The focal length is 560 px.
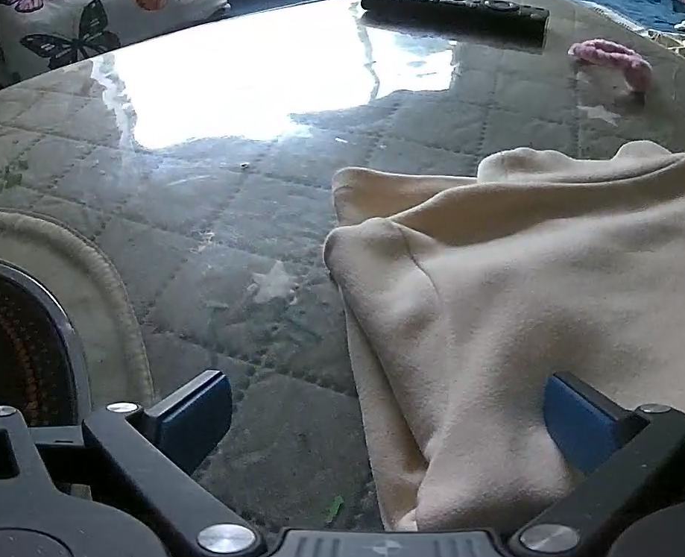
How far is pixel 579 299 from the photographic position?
179 mm

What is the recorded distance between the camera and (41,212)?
27.5 cm

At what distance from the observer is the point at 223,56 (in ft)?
1.319

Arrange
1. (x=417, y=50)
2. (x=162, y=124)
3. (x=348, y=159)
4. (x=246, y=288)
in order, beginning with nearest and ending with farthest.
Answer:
(x=246, y=288) < (x=348, y=159) < (x=162, y=124) < (x=417, y=50)

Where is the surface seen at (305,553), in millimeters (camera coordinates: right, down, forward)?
(-5, 34, 63)

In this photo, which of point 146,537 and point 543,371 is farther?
point 543,371

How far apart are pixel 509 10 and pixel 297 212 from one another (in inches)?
11.50

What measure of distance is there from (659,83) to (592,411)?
345 mm

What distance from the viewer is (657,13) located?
132.3cm

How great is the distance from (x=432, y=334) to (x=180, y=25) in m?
1.351

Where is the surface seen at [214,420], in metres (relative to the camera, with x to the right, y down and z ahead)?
(-0.032, 0.036, 0.135)

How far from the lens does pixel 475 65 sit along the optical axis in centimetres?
37.2

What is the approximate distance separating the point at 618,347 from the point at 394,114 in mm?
209

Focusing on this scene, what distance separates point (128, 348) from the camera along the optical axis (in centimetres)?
21.1

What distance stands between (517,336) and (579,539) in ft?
0.353

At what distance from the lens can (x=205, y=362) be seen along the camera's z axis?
0.204 meters

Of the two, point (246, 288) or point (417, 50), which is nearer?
point (246, 288)

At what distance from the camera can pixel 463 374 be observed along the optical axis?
0.515ft

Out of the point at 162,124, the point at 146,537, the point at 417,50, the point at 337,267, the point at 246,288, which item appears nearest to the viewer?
the point at 146,537

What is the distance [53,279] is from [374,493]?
17.9 cm

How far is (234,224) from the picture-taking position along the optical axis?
0.848 ft

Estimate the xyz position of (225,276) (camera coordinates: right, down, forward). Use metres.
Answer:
(-0.050, -0.001, 0.235)

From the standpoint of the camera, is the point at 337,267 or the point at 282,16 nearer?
the point at 337,267
